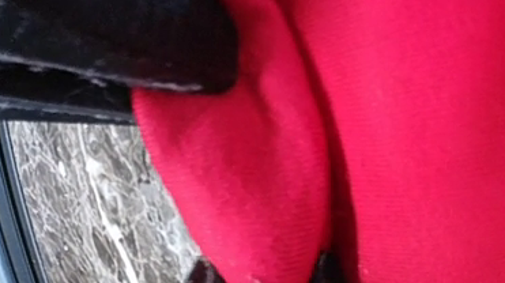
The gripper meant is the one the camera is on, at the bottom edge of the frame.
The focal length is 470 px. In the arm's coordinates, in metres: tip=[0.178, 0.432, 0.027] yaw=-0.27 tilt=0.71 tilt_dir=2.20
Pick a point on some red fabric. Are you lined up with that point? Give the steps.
Red fabric: at (468, 108)
Where the gripper would land, going straight down: (268, 281)
Gap right in the image: about 0.031 m
Gap up in the image: about 0.034 m
Image right, in the arm's axes = (cos(yaw), sin(yaw)) = (cos(-0.27), sin(-0.27)) = (0.964, -0.267)
Image up, in the arm's axes = (-sin(yaw), cos(yaw)) = (0.267, 0.964)
Move = gap right * image right + gap up * image up = 0.031 * (0.964, -0.267) + 0.034 * (0.267, 0.964) = (0.039, 0.024) m
Target = tip + move = (0.178, 0.432) + (0.039, 0.024) = (0.217, 0.456) m
Length of the move = sqrt(0.039^2 + 0.024^2) = 0.046 m
Lined up (within 0.02 m)? 0.046 >= 0.02, so no
